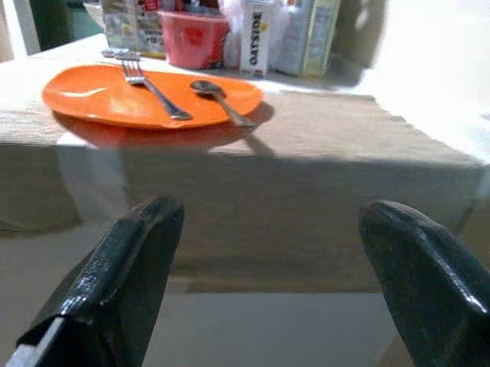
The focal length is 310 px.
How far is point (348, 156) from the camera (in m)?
0.28
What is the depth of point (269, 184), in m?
0.28
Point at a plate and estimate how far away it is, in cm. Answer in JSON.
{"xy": [146, 92], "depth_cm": 36.5}
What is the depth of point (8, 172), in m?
0.24
